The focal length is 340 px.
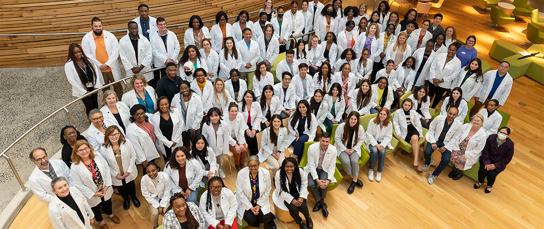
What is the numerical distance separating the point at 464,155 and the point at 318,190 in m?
2.38

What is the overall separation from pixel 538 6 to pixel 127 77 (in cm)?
1379

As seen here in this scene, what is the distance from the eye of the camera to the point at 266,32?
654cm

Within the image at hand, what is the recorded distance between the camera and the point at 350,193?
16.8 ft

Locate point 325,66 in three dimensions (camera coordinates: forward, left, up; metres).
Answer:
(6.08, -0.95, 0.86)

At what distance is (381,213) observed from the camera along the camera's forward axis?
4.80m

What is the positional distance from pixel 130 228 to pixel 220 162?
5.01 ft

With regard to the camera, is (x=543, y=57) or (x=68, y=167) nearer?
(x=68, y=167)

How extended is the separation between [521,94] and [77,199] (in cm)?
881

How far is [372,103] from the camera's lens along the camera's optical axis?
6.02 metres

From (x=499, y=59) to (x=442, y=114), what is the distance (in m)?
4.50

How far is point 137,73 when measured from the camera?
5.24 metres

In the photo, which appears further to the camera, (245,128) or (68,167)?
(245,128)

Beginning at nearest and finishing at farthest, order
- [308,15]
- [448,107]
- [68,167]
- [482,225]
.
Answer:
[68,167], [482,225], [448,107], [308,15]

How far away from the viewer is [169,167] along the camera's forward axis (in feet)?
14.1

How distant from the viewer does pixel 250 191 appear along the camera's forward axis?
4.28 metres

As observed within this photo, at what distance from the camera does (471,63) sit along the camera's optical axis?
20.0 feet

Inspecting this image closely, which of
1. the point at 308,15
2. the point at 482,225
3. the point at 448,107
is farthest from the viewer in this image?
the point at 308,15

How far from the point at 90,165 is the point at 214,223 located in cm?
160

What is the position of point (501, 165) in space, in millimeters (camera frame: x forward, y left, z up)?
(5055, -3399, -752)

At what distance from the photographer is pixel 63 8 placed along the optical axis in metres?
6.16

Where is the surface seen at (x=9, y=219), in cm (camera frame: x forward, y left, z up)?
(414, 318, -127)

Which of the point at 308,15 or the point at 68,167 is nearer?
the point at 68,167
